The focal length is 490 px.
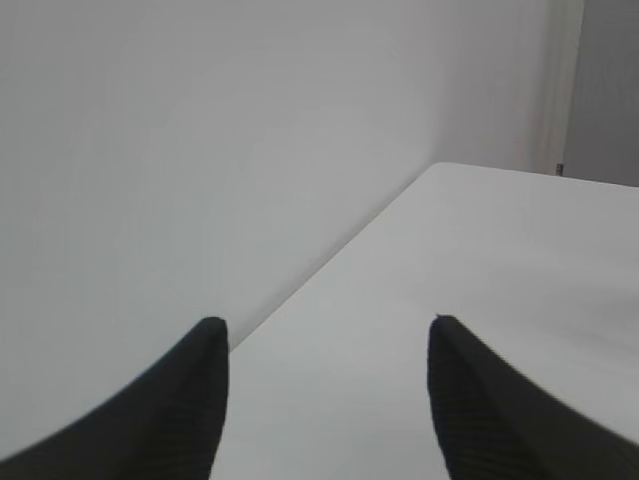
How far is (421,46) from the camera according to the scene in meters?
0.773

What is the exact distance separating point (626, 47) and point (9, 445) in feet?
5.962

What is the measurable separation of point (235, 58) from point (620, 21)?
4.986 feet

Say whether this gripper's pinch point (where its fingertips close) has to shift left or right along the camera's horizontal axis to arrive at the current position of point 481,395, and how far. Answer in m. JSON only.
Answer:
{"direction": "right", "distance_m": 0.025}

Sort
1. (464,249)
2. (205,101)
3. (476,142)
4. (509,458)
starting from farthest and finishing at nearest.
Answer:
(476,142) → (464,249) → (205,101) → (509,458)

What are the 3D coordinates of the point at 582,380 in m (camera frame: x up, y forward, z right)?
(-0.151, 0.478, 0.254)

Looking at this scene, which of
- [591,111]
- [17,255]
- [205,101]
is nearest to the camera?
[17,255]

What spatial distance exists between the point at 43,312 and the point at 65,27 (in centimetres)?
21.6

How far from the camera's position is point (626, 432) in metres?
0.425

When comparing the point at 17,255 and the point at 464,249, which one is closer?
the point at 17,255

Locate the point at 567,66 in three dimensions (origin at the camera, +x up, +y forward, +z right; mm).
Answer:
(505, 1594, 797)

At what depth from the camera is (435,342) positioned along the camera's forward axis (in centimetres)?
11.0

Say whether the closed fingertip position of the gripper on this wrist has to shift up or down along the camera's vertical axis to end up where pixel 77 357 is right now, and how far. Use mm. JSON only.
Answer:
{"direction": "down", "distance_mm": 85}

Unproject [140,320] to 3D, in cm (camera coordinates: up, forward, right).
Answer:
(-9.3, 47.4, -17.2)

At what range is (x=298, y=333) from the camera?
0.589 m

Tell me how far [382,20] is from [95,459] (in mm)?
682

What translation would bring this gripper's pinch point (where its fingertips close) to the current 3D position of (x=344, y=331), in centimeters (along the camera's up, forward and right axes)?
(-9.6, 46.0, 2.8)

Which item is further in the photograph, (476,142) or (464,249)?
(476,142)

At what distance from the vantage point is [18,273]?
0.365 meters

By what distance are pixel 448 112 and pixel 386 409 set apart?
0.623 meters

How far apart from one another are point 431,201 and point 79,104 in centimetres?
59.2

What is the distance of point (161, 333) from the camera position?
0.501 meters

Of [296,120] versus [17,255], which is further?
[296,120]

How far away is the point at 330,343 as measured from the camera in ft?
1.858

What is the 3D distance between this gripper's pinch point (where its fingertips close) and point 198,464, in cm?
3.8

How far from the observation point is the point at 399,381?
1.660 feet

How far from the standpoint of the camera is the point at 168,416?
81 mm
